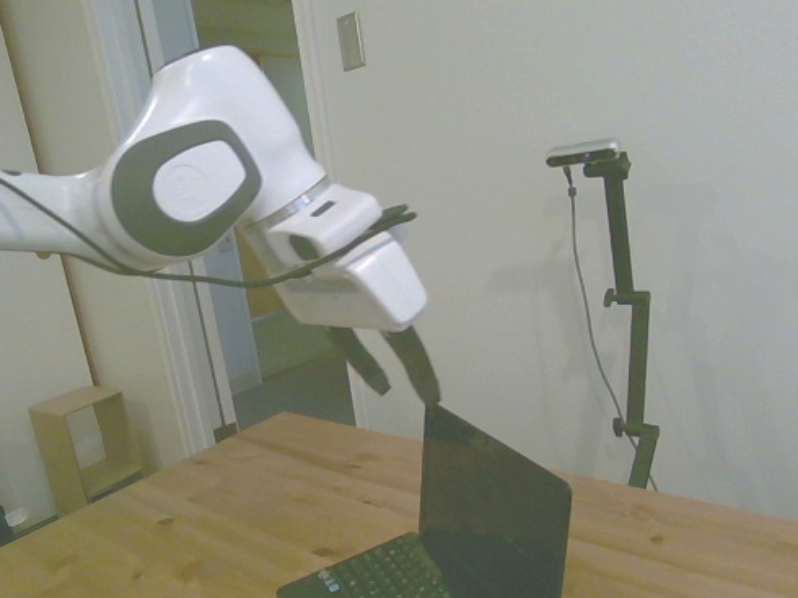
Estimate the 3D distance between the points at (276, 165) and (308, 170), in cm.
2.9
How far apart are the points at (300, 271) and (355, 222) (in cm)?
8.3
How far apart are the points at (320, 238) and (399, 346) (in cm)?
12.4
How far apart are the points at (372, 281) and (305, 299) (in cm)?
13.7
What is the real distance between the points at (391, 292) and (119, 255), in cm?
21.5
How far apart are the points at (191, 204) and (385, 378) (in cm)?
28.8
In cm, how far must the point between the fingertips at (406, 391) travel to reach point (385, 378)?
4.1
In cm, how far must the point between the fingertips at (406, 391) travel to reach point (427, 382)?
5.4
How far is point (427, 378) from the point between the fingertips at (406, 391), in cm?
5.5
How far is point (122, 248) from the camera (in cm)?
48.3
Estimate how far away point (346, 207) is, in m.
0.497
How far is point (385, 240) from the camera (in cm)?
50.1
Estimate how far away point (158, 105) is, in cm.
46.7
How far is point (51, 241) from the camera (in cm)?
51.4
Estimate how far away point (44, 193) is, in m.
0.509
